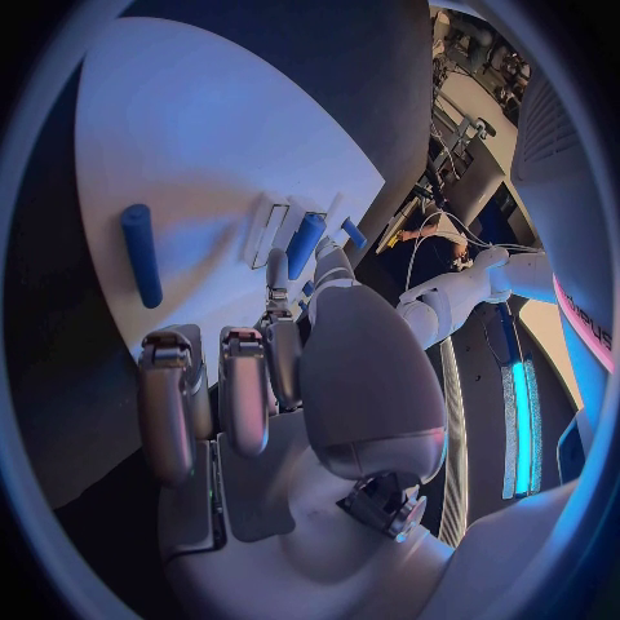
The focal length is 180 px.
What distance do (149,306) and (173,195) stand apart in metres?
0.05

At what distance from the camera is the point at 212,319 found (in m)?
0.17

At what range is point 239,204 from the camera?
107 millimetres

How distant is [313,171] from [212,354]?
225mm

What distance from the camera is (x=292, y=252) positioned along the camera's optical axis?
0.16 m

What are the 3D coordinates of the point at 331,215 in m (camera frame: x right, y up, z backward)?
(0.033, 0.097, -0.209)

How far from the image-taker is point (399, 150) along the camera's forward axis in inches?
9.17

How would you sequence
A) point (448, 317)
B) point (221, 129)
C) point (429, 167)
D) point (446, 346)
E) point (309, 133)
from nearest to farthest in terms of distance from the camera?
point (221, 129)
point (309, 133)
point (448, 317)
point (429, 167)
point (446, 346)

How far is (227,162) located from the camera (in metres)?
0.08

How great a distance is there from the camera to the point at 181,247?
3.62 inches

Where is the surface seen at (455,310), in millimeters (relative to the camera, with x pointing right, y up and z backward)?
(320, -2, -290)

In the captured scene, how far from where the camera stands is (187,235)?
0.298 ft

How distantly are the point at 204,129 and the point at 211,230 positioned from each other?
0.05 m

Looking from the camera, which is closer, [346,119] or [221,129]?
[221,129]

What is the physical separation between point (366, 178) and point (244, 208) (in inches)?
7.63

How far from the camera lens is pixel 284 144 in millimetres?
97

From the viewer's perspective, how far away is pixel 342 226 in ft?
0.84

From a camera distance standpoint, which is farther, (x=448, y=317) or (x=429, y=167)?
(x=429, y=167)

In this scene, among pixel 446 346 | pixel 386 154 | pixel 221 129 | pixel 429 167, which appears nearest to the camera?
pixel 221 129

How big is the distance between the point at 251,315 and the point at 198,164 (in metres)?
0.20

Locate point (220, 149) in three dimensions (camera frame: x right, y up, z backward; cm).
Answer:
(-4.5, 6.8, -7.1)

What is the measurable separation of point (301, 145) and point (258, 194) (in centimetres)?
4.4

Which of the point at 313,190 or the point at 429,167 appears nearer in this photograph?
the point at 313,190
